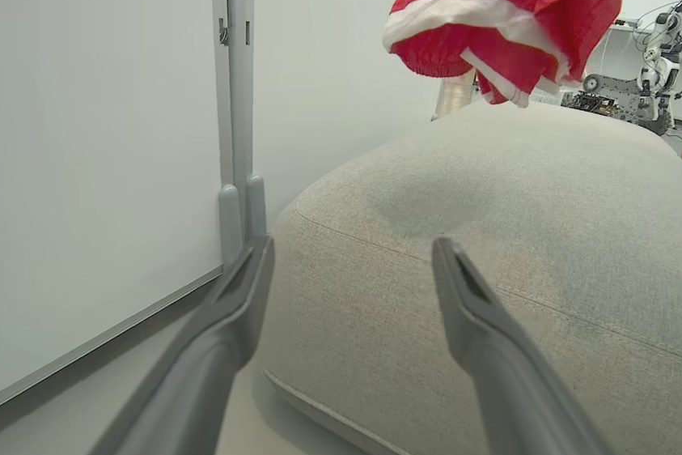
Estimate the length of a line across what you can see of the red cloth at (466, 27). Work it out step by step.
Real size ≈ 16.1 cm
Endpoints: (386, 27), (607, 27)
Size in pixels = 607 − 386 = 221 px
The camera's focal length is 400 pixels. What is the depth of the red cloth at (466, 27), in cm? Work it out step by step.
Distance = focal length × real size / size in pixels = 400 × 16.1 / 221 = 29.1 cm
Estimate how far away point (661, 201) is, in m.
0.476
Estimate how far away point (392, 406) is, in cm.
40.3
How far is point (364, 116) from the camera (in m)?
1.049
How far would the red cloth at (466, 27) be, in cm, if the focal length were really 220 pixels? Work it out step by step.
Distance = focal length × real size / size in pixels = 220 × 16.1 / 221 = 16.0 cm
